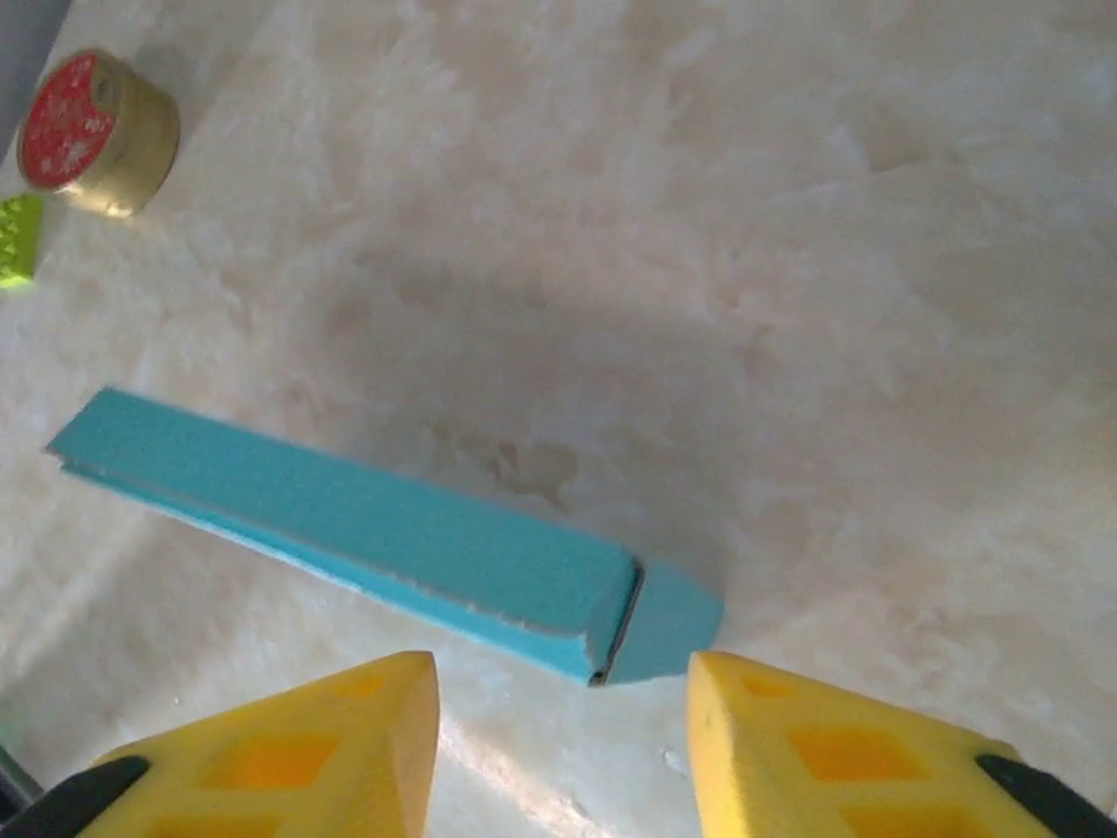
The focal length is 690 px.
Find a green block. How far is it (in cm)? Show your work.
Pixel: (16, 240)
Endpoints: (21, 194), (21, 285)
Size in pixels = 285 − 194 = 91 px
Actual size ≈ 6.6 cm
Distance = focal length × actual size ÷ size in pixels = 690 × 6.6 ÷ 91 = 50.0 cm
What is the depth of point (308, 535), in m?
0.18
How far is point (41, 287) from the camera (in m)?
0.47
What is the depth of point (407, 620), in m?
0.32
